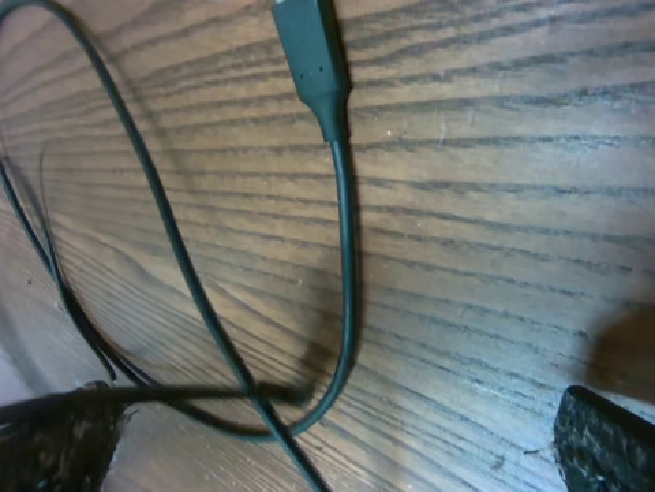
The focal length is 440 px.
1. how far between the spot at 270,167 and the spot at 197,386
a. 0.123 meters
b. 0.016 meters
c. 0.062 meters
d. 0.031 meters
a.
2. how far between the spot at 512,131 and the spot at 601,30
0.024 meters
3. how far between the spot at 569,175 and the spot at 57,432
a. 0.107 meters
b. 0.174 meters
a.
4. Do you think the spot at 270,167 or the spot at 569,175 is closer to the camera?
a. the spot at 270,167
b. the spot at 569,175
b.
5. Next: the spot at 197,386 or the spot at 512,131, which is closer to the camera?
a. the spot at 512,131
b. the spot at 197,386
a.
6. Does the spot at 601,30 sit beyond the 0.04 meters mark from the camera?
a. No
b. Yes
b.
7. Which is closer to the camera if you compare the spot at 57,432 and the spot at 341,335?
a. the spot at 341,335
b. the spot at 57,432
b.
